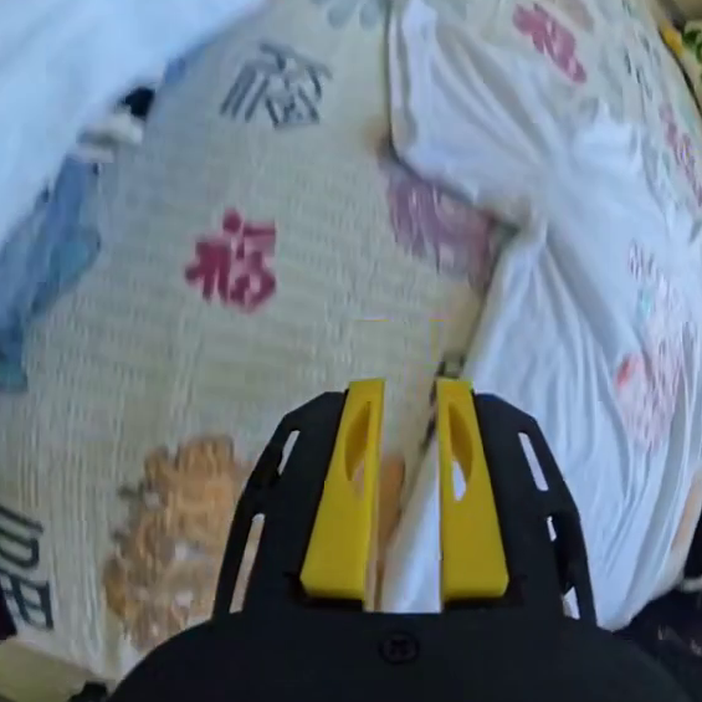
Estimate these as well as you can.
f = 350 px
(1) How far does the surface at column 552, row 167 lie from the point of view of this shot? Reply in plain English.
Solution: The surface at column 552, row 167 lies at roughly 10.2 inches from the camera.
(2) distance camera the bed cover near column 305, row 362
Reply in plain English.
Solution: Looking through the camera, the bed cover near column 305, row 362 is about 7.7 inches away.
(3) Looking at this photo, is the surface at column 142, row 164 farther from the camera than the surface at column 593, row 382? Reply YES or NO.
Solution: NO
